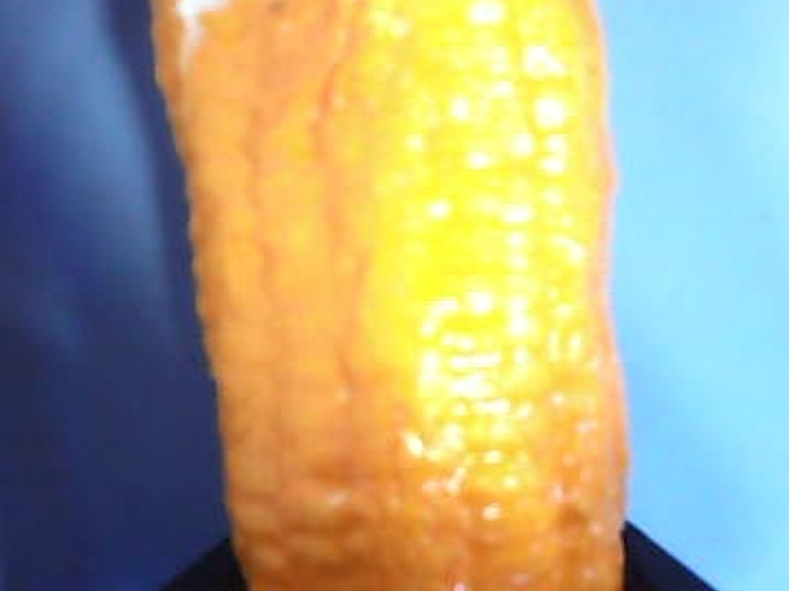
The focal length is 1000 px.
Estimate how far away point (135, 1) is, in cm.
13.8
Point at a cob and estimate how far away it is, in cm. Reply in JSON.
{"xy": [403, 313], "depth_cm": 9.3}
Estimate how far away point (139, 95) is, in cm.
14.0
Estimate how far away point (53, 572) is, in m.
0.12
